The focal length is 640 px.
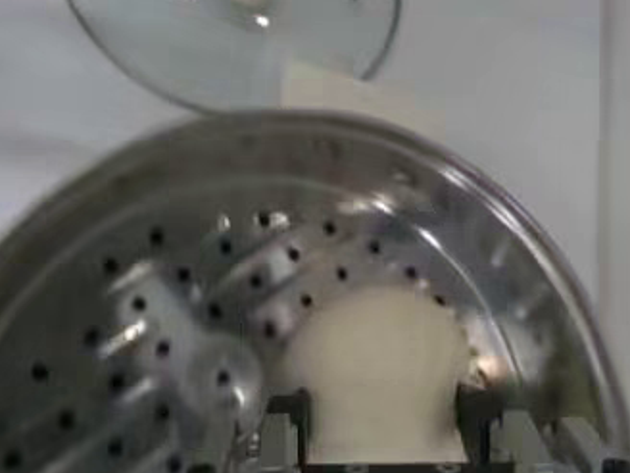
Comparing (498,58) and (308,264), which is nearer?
(308,264)

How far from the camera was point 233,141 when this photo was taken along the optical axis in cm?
27.8

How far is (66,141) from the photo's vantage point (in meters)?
0.46

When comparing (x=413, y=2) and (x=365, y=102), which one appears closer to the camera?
(x=365, y=102)

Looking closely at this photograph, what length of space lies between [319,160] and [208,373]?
0.11 meters

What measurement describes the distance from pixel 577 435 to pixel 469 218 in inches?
5.92

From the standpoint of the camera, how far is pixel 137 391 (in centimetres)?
29.1

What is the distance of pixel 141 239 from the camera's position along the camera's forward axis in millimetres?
306

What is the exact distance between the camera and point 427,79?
22.12 inches

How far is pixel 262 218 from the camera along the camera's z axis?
13.05 inches

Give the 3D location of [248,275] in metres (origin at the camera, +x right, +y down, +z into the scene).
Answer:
(-0.033, 0.020, 0.322)

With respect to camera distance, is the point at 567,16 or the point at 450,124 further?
the point at 567,16

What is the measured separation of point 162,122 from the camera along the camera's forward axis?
48.1 centimetres

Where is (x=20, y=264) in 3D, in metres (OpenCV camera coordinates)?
(-0.113, 0.011, 0.251)

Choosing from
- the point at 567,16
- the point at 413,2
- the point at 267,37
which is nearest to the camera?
the point at 267,37

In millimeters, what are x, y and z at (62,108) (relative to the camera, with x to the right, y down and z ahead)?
(-178, -90, 463)

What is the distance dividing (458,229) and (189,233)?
5.23 inches

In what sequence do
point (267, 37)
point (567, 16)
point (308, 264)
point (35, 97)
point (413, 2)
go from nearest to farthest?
point (308, 264)
point (35, 97)
point (267, 37)
point (413, 2)
point (567, 16)

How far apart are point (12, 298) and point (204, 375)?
0.294ft

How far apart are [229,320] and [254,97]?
245 mm

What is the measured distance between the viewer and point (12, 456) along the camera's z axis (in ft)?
0.88

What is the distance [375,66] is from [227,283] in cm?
30.1

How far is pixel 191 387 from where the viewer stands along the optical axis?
29.9cm
